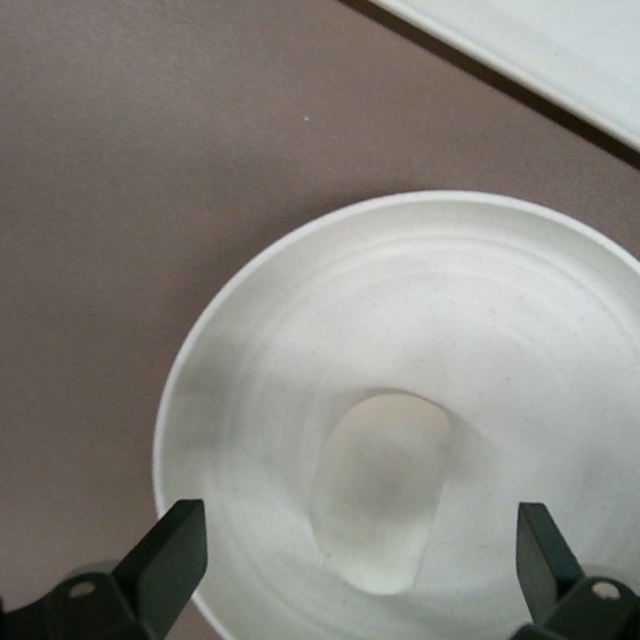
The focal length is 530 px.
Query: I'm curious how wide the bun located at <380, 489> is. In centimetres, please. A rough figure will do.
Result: 5 centimetres
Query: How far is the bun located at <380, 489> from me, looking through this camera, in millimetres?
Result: 188 millimetres
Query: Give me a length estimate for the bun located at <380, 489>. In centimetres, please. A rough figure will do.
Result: 7 centimetres
